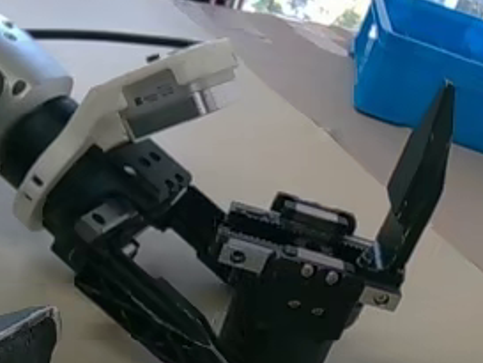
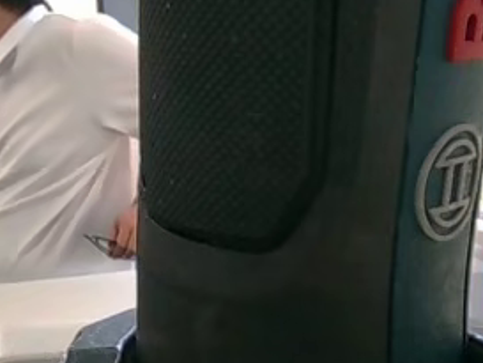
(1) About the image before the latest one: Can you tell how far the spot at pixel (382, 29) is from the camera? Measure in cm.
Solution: 62.0 centimeters
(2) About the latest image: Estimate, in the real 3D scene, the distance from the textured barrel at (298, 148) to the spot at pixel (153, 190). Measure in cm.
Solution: 1.7 centimeters
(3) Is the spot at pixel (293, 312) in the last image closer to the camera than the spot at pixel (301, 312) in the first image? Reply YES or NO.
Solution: YES
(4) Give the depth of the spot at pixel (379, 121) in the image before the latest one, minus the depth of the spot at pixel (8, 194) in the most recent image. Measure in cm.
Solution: -49.4 centimeters
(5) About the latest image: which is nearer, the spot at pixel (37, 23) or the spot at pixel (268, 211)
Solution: the spot at pixel (268, 211)
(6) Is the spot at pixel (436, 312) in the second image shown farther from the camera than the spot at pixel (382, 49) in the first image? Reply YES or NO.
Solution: NO
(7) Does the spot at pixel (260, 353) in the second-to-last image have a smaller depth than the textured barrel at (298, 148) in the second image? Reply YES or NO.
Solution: NO
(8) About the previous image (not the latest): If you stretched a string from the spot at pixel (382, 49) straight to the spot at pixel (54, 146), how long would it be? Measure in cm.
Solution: 41.3 centimeters
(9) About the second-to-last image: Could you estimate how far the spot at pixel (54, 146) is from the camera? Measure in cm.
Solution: 27.1 centimeters
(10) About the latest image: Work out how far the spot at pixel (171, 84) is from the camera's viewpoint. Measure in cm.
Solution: 6.4 centimeters
